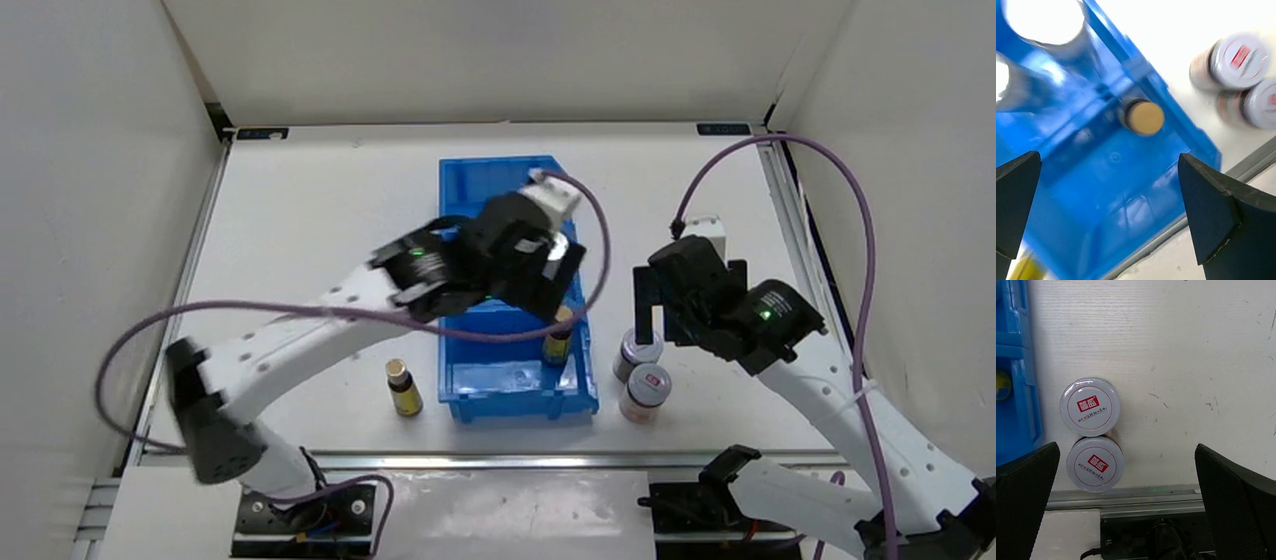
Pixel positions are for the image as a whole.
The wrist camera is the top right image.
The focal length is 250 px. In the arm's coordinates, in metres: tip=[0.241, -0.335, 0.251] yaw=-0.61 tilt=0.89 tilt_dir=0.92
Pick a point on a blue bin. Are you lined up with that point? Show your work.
Blue bin: pixel (1109, 185)
Going straight down, the gripper lands at: (1106, 142)
Gap right in the image ≈ 0.005 m
Gap up in the image ≈ -0.066 m
Image right, in the arm's axes = (cos(yaw), sin(yaw)) = (cos(-0.61), sin(-0.61)) = (0.820, -0.573)
Image up, in the arm's axes = (-sin(yaw), cos(yaw)) = (0.573, 0.820)
Move = gap right × image right + gap up × image up = 0.005 × (0.820, -0.573) + (-0.066) × (0.573, 0.820) = (-0.034, -0.057) m
Goal = tip + move = (0.241, -0.335) + (-0.034, -0.057) = (0.207, -0.392) m
Length of the move = √((-0.034)² + (-0.057)²) = 0.066 m
Lined up (within 0.02 m)? 0.066 ≥ 0.02, so no
